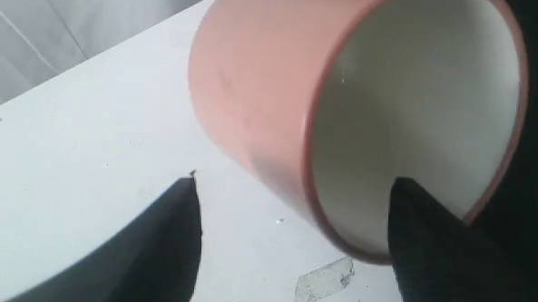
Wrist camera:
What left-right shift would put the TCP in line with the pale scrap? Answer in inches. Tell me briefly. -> My estimate is 0.9 in right.
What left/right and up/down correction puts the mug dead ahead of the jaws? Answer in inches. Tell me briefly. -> Needs 0.3 in left and 1.3 in up to point at the mug.
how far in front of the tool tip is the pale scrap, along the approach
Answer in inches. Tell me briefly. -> Roughly 6.2 in ahead of the tips.
